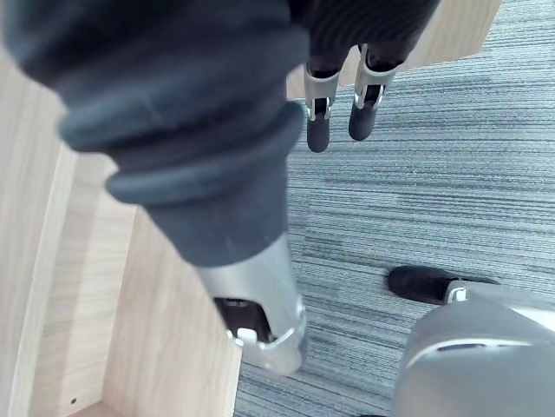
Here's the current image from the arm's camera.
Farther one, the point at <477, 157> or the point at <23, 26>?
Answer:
The point at <477, 157>
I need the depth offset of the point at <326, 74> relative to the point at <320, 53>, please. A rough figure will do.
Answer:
Roughly 2 in
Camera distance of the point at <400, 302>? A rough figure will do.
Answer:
Roughly 20 in
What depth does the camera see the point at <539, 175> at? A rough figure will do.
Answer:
Roughly 18 in
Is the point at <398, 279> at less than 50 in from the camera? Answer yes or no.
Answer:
Yes
